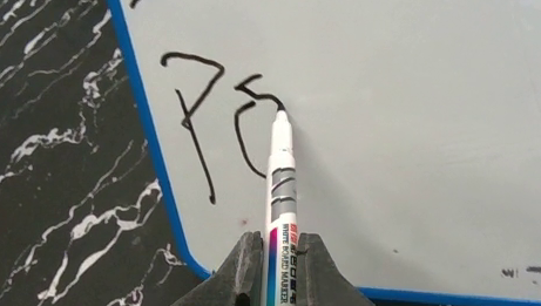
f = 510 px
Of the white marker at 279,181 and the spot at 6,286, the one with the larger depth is the spot at 6,286.
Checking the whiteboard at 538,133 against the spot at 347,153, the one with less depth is the whiteboard at 538,133.
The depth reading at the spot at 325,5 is 19 cm.
